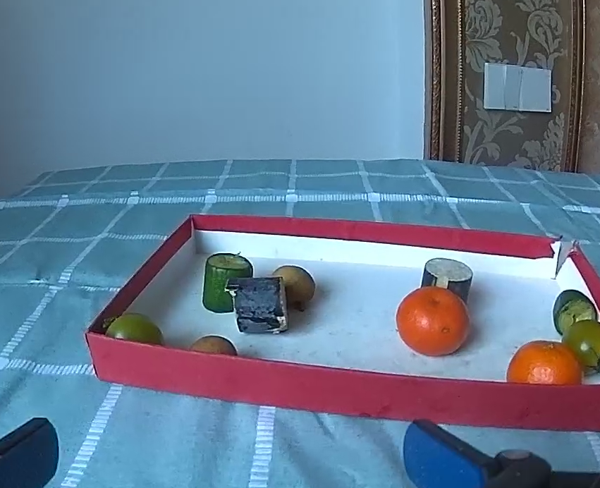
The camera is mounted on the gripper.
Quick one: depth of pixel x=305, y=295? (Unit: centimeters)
~35.1 cm.
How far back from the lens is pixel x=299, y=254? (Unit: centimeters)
~42.9 cm.
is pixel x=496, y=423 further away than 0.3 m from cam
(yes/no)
No.
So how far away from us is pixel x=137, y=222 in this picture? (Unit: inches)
~20.6 in.
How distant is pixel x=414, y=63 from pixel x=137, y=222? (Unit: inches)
~25.1 in.
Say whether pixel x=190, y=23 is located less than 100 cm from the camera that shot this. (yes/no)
Yes.
